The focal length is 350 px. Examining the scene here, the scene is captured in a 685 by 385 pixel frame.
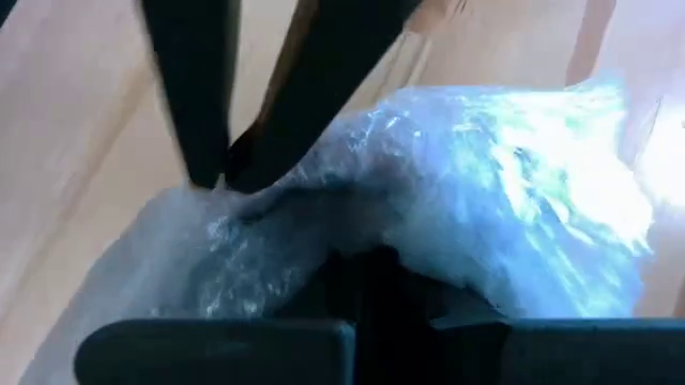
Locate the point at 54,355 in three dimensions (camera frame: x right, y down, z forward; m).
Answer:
(-0.117, 0.066, 0.140)

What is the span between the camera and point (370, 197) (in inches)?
3.89

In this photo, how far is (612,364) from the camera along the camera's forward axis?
0.122 feet

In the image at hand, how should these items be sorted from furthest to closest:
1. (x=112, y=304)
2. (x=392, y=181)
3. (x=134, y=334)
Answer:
(x=112, y=304), (x=392, y=181), (x=134, y=334)

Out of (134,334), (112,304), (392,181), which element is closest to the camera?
(134,334)

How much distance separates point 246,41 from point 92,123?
0.074 metres

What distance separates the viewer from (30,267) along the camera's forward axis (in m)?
0.140

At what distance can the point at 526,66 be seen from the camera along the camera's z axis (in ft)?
0.534

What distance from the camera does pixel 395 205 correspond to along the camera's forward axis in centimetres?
9.7

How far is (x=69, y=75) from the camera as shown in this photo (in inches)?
5.66

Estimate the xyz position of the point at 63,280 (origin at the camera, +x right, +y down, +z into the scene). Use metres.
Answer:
(-0.114, 0.036, 0.141)

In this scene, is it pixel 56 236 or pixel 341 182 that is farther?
pixel 56 236

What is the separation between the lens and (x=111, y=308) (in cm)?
13.7

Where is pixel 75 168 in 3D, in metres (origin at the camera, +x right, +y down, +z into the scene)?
(-0.111, -0.011, 0.143)

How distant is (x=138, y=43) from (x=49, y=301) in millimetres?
113

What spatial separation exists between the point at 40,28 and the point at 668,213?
29.7cm

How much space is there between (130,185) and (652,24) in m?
0.257

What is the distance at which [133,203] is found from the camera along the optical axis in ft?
0.474

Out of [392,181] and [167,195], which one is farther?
[167,195]

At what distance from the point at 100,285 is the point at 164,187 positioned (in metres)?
0.047

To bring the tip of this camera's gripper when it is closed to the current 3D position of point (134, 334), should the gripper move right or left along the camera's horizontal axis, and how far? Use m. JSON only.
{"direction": "left", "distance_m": 0.031}

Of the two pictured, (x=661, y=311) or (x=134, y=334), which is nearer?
(x=134, y=334)

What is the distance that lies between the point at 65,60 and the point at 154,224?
0.261 feet

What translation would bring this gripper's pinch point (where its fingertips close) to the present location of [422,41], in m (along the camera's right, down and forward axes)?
(0.026, -0.089, 0.050)

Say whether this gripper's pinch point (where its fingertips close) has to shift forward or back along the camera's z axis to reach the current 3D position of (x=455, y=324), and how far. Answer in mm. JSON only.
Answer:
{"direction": "back", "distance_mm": 59}

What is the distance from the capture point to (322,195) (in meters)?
0.102

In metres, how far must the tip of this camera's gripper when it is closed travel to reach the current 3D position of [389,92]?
0.080
